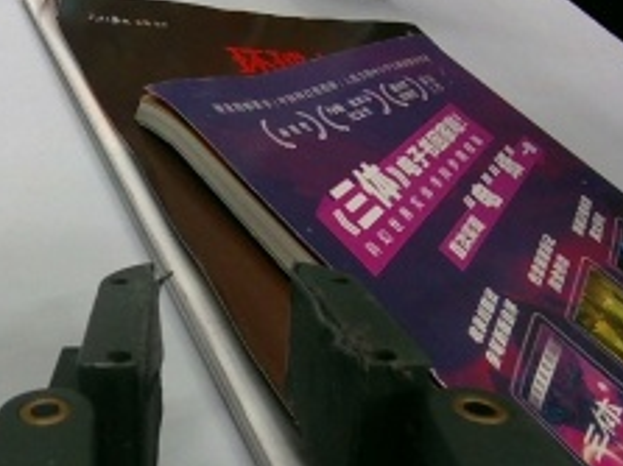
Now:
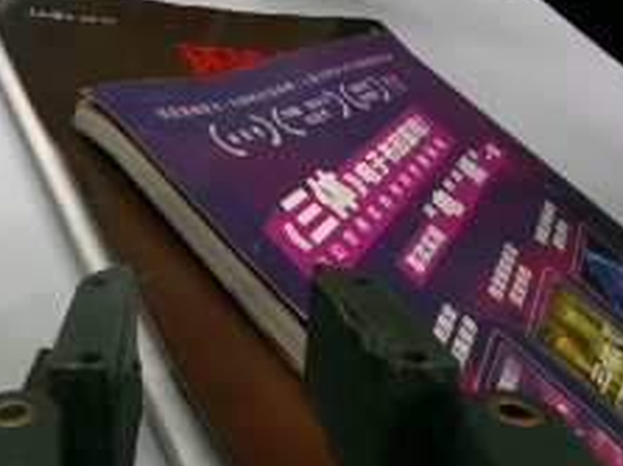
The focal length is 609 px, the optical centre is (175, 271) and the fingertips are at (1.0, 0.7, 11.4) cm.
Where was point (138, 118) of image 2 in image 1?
[197, 112]
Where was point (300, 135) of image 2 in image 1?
[344, 130]
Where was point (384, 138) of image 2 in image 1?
[423, 134]
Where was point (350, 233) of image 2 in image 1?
[395, 220]
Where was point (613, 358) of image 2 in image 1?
out of view
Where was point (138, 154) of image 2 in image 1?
[199, 145]
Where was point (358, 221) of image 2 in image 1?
[402, 210]
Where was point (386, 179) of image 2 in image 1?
[427, 172]
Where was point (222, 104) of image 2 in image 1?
[270, 101]
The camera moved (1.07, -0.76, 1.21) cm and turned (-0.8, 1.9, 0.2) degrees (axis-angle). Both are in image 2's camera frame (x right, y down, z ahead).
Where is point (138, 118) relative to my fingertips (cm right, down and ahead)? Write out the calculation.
Match in image 1: (197, 112)
Lens distortion: small
With the camera's turn undone = (197, 112) rotated by (0.8, -1.9, -0.2) degrees = (176, 103)
Shift in x = 176 − 138 = 38 px
Pixels from centre = 176 − 175 = 1 px
Depth = (focal length × move right − pixels from centre × move ahead) ÷ shift = (609 × 1.07 − 1 × 1.21) ÷ 38 = (651.63 − 1.21) ÷ 38 = 650.42 ÷ 38 = 17.1 cm
Right of the camera = (x − centre x) × depth ÷ focal length = (138 − 175) × 17.1 ÷ 609 = -1.0 cm
Down from the camera = (y − centre y) × depth ÷ focal length = (118 − 271) × 17.1 ÷ 609 = -4.3 cm
From the fingertips = (right, down, depth) − fingertips = (-1.0, -4.3, 17.1) − (1.0, 0.7, 11.4) = (-2.0, -5.0, 5.7) cm
Between the fingers? no
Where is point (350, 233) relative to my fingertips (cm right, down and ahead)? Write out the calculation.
Match in image 1: (395, 220)
Lens distortion: small
With the camera's turn undone = (395, 220) rotated by (0.8, -1.9, -0.2) degrees = (373, 211)
Shift in x = 373 − 350 = 23 px
Pixels from centre = 373 − 175 = 198 px
Depth = (focal length × move right − pixels from centre × move ahead) ÷ shift = (609 × 1.07 − 198 × 1.21) ÷ 23 = (651.63 − 239.58) ÷ 23 = 412.05 ÷ 23 = 17.9 cm
Right of the camera = (x − centre x) × depth ÷ focal length = (350 − 175) × 17.9 ÷ 609 = 5.1 cm
Down from the camera = (y − centre y) × depth ÷ focal length = (233 − 271) × 17.9 ÷ 609 = -1.1 cm
From the fingertips = (right, down, depth) − fingertips = (5.1, -1.1, 17.9) − (1.0, 0.7, 11.4) = (4.1, -1.8, 6.5) cm
Between the fingers? no
